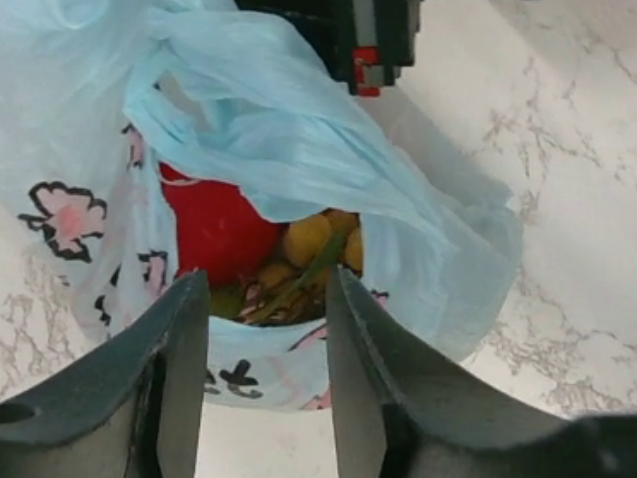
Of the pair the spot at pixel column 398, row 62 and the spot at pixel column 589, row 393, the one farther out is the spot at pixel column 589, row 393.
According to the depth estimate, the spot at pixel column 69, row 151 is 26.5 cm from the camera.
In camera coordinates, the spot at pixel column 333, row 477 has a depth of 42.7 cm.
